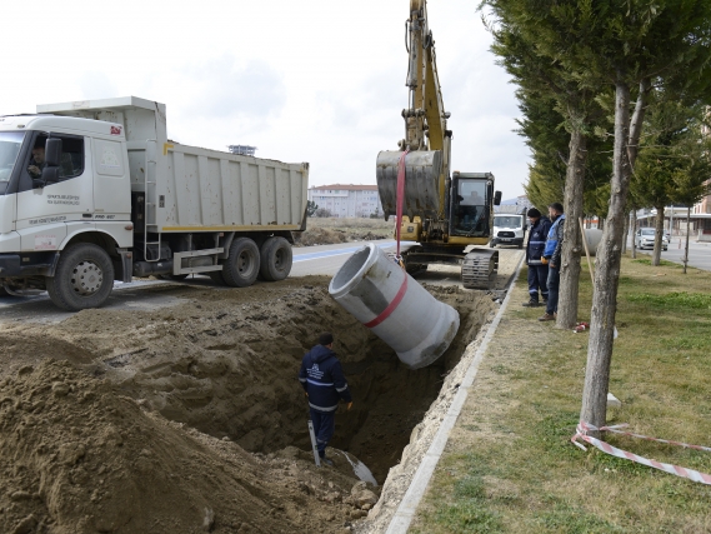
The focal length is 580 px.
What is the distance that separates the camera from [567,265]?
844 centimetres

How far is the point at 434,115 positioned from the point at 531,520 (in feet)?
34.5

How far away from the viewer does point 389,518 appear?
11.2 ft

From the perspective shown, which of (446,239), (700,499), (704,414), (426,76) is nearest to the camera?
(700,499)

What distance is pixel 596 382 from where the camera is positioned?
176 inches

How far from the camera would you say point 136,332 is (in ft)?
22.7

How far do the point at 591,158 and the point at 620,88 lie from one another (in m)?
7.45

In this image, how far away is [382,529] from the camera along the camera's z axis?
3318 mm

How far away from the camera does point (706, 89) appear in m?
4.68

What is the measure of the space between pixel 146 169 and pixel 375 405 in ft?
18.2

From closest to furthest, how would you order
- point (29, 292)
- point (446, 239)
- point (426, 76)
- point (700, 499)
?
point (700, 499), point (29, 292), point (426, 76), point (446, 239)

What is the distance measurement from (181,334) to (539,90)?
205 inches

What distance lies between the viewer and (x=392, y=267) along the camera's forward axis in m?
8.17

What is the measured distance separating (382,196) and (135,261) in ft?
14.8

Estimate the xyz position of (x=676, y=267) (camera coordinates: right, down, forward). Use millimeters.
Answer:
(11183, 0, 20259)

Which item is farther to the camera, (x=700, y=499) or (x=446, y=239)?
(x=446, y=239)

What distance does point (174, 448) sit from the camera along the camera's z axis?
372cm

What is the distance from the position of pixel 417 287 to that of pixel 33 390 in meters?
5.95

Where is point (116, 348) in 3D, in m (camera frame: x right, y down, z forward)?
(-2.65, 0.90, 6.34)

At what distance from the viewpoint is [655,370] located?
633cm

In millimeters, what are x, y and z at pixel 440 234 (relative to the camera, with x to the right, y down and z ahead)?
(2176, -833, 14801)

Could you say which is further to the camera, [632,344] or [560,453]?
[632,344]

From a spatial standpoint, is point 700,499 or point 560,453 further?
point 560,453
